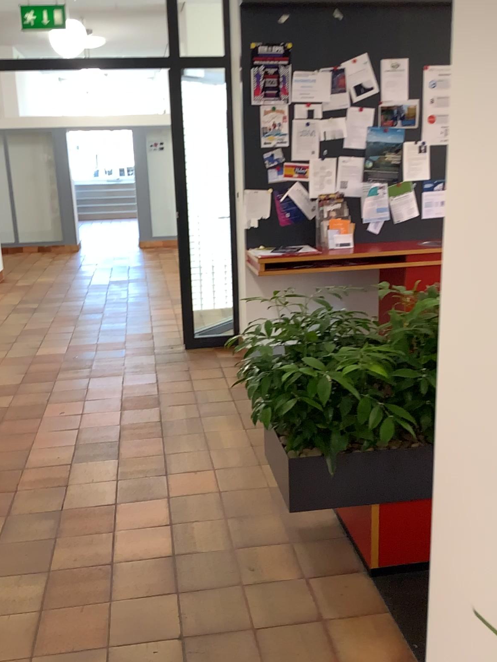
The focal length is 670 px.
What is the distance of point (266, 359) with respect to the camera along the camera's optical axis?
2.52 metres

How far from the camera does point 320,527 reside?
3.00m

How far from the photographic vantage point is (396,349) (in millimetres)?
2488

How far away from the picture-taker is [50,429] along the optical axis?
13.5 ft

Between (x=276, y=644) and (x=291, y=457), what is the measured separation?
0.63 m

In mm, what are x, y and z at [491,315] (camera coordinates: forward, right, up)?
(1561, 559, 37)

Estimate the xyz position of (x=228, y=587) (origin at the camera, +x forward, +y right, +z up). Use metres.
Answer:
(2.59, -0.08, -0.98)

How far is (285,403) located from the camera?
240cm

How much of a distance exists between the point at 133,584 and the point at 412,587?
3.47 feet

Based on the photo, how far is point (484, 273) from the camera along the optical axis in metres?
1.57

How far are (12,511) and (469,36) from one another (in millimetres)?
2754

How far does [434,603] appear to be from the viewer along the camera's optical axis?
6.42 feet

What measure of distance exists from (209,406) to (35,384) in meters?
1.36

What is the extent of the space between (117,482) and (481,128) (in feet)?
8.44

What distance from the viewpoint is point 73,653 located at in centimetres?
226

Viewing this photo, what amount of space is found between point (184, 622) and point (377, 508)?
82cm

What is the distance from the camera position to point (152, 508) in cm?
318

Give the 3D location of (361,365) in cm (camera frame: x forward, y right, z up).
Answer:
(236, 39, -12)
